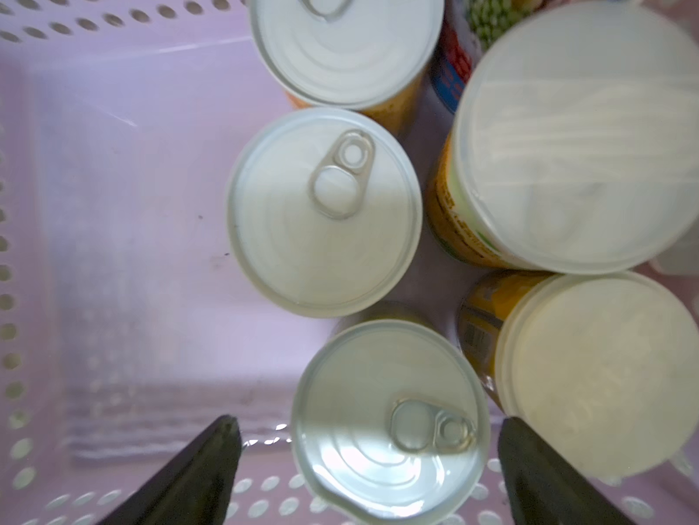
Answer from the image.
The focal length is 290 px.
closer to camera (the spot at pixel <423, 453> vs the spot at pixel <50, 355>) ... The spot at pixel <423, 453>
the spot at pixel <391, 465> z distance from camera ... 111 mm
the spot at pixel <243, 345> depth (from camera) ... 180 mm
